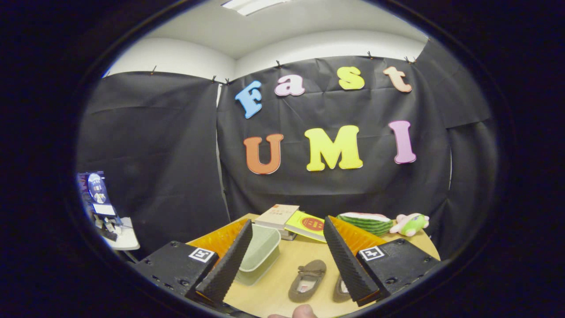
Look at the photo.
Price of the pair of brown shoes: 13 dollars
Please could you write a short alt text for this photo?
Fisheye view of a two-jawed gripper facing a table of assorted objects, with colourful letters on a black curtain behind.
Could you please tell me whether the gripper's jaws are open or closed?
The gripper's jaws are open.
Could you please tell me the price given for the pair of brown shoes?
The price given for the pair of brown shoes is 13 dollars.
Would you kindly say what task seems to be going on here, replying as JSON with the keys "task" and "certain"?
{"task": "a gripper is held open over a table of assorted items, perhaps about to pick one up", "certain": false}
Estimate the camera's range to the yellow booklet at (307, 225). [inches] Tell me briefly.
24.0 inches from the camera.
